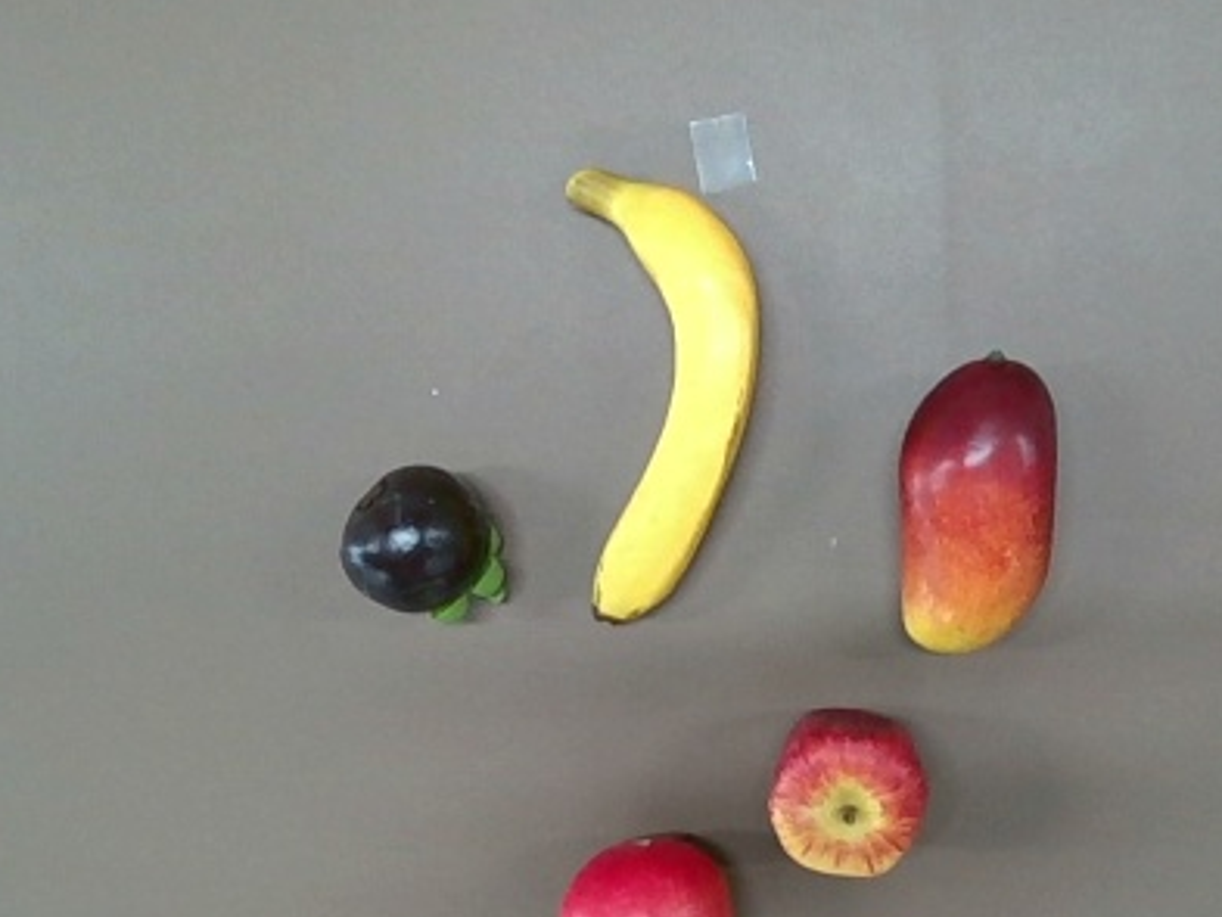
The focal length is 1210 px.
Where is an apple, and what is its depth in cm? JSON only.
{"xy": [847, 800], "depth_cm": 48.8}
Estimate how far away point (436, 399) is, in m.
0.53
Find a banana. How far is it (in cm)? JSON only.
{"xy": [694, 259], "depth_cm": 48.4}
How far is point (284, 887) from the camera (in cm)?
58.3
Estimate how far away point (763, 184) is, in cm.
50.5
